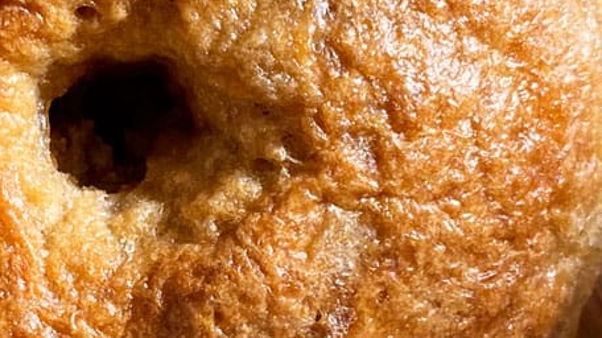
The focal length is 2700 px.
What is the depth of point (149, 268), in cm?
27.3
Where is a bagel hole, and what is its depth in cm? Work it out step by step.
Position in the image: (120, 123)
Edge pixels: (52, 155), (185, 93)
Size in pixels = sqrt((185 - 52)^2 + (155 - 93)^2) = 147 px
Actual size ≈ 1.6 cm
Depth = focal length * actual size / size in pixels = 2700 * 1.6 / 147 = 29.4 cm
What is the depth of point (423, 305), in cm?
27.5
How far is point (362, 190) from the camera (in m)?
0.272
